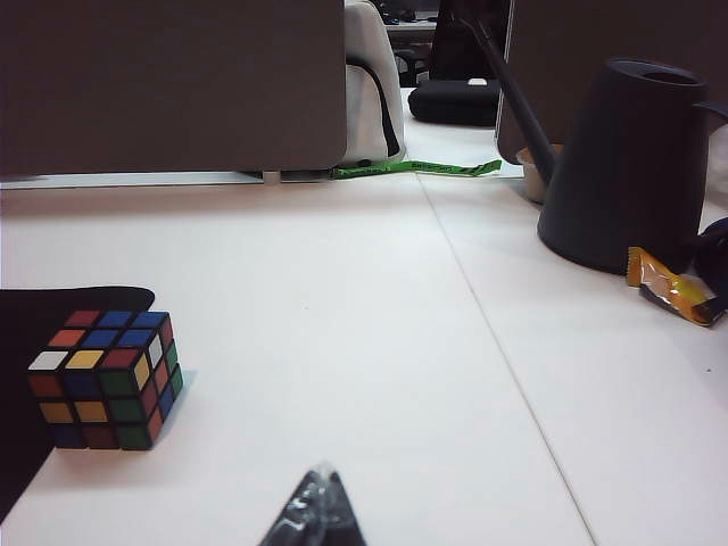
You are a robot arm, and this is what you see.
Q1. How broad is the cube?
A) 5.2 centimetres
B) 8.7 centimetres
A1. B)

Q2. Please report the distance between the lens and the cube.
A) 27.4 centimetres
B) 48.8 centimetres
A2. A)

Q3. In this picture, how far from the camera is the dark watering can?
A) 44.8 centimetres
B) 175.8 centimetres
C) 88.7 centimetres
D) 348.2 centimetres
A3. A)

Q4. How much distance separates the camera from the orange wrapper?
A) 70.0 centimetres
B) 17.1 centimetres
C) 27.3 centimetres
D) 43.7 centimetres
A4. D)

